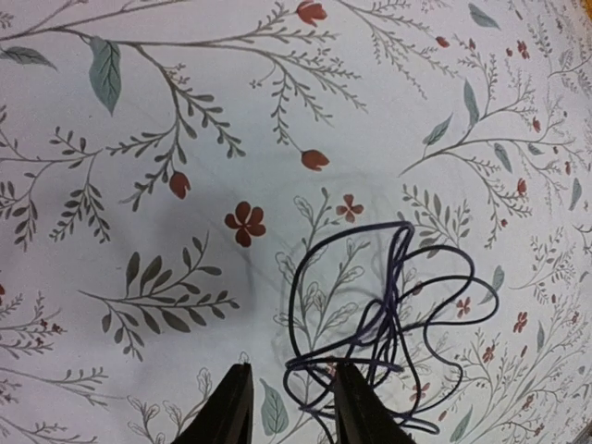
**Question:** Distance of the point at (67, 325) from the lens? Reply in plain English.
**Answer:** The z-distance from the camera to the point at (67, 325) is 10.8cm.

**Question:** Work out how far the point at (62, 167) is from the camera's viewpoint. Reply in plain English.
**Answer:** From where the picture was taken, the point at (62, 167) is about 10.6cm away.

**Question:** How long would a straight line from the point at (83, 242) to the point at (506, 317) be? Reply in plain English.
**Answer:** As the crow flies, the point at (83, 242) to the point at (506, 317) is 24.1cm.

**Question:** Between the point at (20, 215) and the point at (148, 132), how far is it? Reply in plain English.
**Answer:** As the crow flies, the point at (148, 132) to the point at (20, 215) is 7.0cm.

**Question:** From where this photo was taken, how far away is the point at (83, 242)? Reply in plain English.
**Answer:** The scene depth at the point at (83, 242) is 11.0cm.

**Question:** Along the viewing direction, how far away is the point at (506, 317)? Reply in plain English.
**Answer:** The distance from the camera to the point at (506, 317) is 16.8cm.

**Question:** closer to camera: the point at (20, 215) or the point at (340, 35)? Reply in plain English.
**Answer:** Of the point at (20, 215) and the point at (340, 35), the one in front from the camera's view is the point at (20, 215).

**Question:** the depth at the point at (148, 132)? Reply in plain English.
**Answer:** Seen from the camera, the point at (148, 132) lies at a depth of 11.5cm.

